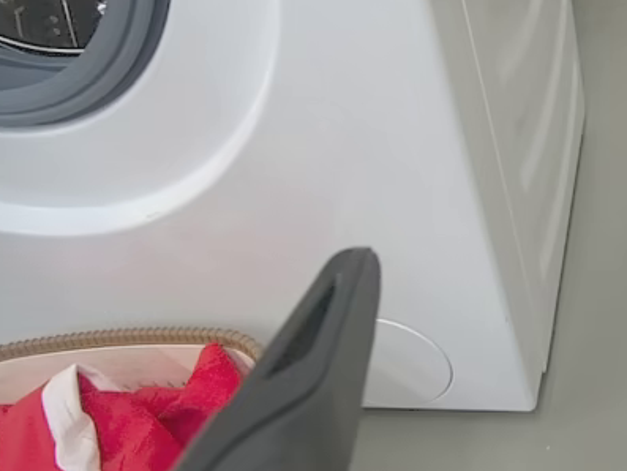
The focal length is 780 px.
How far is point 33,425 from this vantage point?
0.559 meters

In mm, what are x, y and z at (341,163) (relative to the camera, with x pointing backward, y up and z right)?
(-442, 40, 16)

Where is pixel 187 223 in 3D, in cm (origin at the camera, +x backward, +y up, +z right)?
(-52.2, 0.8, -7.6)

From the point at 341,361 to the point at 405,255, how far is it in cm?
38.9

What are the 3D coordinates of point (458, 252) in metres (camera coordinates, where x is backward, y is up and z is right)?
(-0.459, -0.011, 0.086)

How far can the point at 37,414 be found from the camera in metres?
0.560

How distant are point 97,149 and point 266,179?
0.125 m

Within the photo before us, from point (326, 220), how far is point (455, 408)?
21.6cm

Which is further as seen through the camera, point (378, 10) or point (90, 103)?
point (90, 103)

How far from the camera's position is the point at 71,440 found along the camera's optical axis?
544 mm

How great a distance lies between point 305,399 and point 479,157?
35.9 cm

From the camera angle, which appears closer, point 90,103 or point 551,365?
point 90,103

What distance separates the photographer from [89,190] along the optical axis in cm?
55.9

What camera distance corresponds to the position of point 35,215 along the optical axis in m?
0.585

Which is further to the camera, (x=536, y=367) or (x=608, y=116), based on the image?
(x=608, y=116)

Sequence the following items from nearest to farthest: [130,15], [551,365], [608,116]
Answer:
[130,15] → [551,365] → [608,116]

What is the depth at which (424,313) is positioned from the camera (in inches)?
20.00

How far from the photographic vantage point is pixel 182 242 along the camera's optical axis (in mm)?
535

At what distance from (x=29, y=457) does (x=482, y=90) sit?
0.367 meters

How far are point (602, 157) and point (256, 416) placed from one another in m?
0.763

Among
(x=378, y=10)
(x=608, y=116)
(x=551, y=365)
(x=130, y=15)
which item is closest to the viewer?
(x=378, y=10)

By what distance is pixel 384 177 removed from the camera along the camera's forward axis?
43.9 cm

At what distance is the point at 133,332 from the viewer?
593 mm
